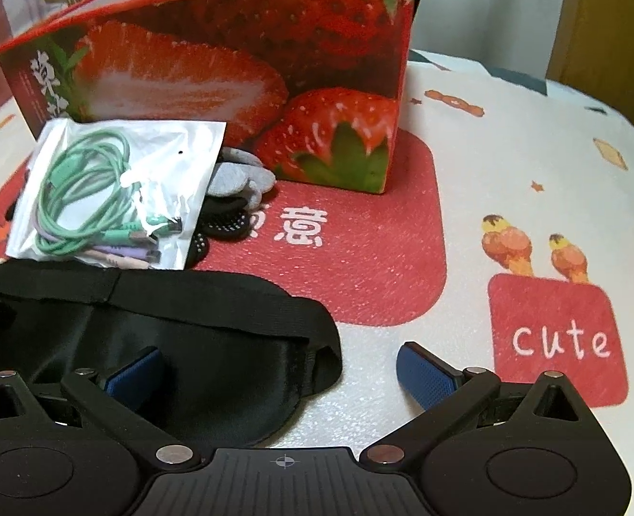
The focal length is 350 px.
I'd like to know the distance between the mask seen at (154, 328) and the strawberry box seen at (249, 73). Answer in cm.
~13.9 cm.
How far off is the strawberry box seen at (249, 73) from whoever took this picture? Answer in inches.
~6.7 in.
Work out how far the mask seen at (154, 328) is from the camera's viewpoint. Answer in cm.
~15.5 cm.
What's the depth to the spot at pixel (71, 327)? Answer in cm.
~15.3 cm.
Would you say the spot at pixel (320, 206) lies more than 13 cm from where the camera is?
Yes.
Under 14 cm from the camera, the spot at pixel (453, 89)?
No.
